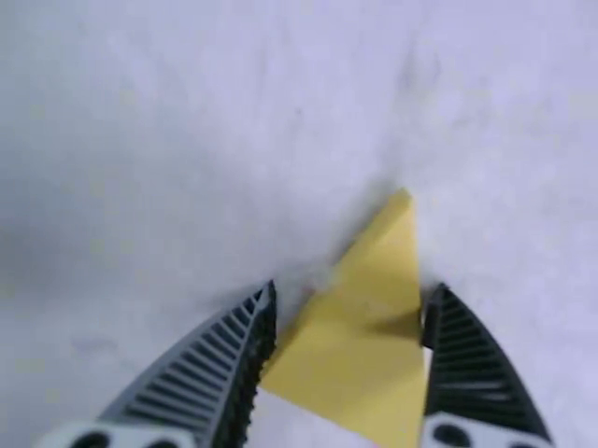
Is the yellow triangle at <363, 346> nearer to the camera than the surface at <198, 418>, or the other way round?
The surface at <198, 418>.

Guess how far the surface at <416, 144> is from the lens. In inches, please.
4.0 in.

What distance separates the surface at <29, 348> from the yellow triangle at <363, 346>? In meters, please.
0.099 m.

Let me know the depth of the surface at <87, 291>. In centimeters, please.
11.8 cm.

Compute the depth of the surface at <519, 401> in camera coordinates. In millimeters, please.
82 mm.

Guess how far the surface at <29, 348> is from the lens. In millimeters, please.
127 mm.

